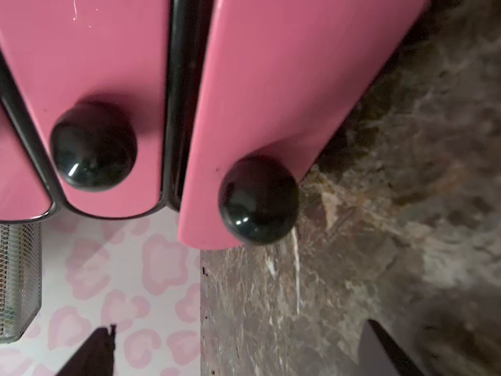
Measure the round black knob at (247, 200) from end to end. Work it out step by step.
True span ≈ 2.8 cm
Endpoints: (219, 200), (298, 200)
Span in the image = 298 − 219 = 79 px
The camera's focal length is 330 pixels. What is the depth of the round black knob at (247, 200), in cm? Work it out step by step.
Depth = focal length × true span / span in the image = 330 × 2.8 / 79 = 11.7 cm
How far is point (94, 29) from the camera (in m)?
0.094
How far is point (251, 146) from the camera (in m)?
0.116
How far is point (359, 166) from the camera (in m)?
0.118
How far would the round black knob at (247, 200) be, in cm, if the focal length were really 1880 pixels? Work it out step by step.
Depth = focal length × true span / span in the image = 1880 × 2.8 / 79 = 66.6 cm
